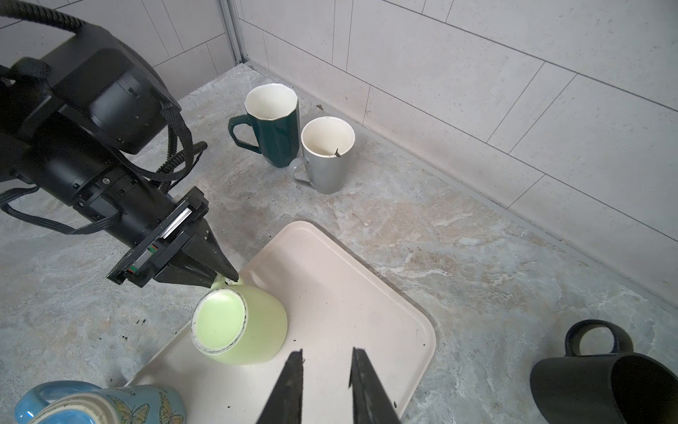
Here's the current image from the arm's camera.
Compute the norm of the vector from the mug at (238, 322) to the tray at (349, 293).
17 centimeters.

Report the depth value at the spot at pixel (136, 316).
33 centimeters.

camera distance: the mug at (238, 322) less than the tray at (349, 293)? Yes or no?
Yes.

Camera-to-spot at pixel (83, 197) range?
19 centimeters.

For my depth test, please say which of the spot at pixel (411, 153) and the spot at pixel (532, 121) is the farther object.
The spot at pixel (411, 153).

